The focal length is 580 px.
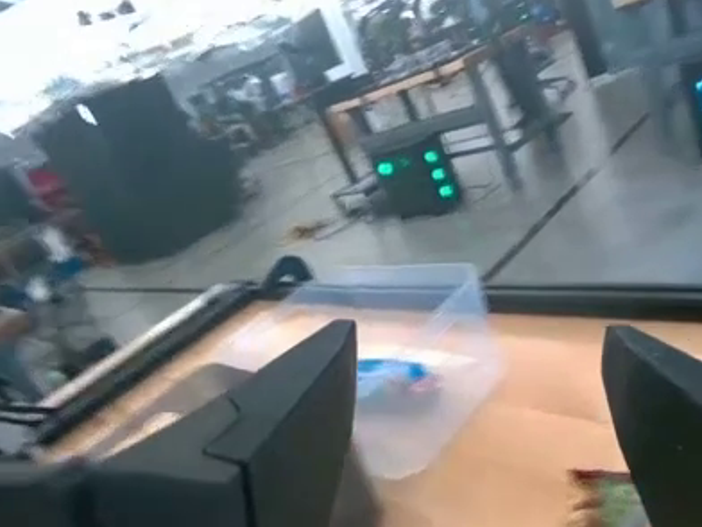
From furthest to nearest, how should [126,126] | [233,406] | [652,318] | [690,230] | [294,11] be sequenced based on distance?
[126,126], [294,11], [690,230], [652,318], [233,406]

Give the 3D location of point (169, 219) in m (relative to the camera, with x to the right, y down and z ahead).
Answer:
(-1.435, -0.354, 4.863)

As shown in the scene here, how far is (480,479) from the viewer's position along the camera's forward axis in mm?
333

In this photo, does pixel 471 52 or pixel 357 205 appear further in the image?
pixel 357 205

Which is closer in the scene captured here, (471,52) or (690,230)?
(690,230)

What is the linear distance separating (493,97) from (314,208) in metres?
1.579

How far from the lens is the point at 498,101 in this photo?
342.0 cm

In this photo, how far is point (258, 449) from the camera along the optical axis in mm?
62

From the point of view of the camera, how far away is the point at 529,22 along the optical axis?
3241mm

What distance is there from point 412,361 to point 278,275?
0.484m

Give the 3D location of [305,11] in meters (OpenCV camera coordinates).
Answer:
(-0.291, -1.684, 3.906)

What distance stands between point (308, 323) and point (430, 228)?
2866mm

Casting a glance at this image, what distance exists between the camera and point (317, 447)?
0.078 m

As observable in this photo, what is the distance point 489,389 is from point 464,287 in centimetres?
8.0

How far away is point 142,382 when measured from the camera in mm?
766

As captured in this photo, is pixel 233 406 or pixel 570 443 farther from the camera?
pixel 570 443

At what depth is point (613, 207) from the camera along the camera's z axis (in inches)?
104.48

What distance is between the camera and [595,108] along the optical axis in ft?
10.473

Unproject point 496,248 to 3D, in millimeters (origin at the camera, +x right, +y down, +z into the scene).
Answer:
(729, -76, 2797)

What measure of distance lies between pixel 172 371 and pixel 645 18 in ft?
9.684

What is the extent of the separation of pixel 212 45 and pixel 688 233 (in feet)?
11.544

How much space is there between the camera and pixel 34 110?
4.560 m

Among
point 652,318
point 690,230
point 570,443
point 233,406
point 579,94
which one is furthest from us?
point 579,94
